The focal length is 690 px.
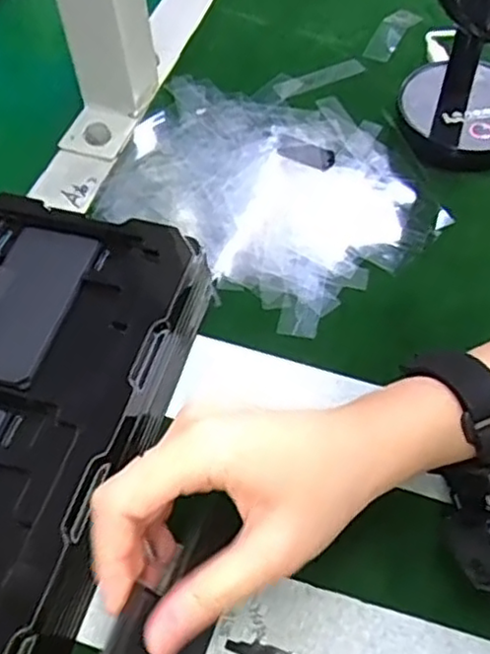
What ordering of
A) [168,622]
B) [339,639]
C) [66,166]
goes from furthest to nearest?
[66,166] → [339,639] → [168,622]

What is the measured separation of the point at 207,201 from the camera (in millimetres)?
445

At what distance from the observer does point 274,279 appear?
0.41 m

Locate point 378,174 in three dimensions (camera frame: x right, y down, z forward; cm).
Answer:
(8.9, -10.2, 45.8)

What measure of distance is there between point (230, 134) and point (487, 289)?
204mm

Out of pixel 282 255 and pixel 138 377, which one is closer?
pixel 138 377

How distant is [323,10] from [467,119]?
7.54 inches

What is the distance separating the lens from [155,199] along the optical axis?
0.45 meters

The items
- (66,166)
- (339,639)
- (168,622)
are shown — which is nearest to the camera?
(168,622)

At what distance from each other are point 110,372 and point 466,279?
21.3 centimetres

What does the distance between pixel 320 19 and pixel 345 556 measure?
0.44 meters

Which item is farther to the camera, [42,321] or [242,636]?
[42,321]

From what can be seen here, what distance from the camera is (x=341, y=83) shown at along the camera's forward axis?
1.677 ft

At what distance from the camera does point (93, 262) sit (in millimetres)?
363

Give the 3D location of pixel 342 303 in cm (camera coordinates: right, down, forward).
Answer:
(5.7, -1.4, 39.7)

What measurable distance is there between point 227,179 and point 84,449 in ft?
0.73

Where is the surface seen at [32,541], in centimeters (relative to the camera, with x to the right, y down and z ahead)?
(-8.6, 8.7, 28.7)

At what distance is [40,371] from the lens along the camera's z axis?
33.3cm

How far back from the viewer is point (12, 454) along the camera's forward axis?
30.7 cm

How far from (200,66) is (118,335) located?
270 millimetres

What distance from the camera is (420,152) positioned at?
18.07 inches

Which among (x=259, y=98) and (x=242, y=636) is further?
(x=259, y=98)

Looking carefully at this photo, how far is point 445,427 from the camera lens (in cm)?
28.6
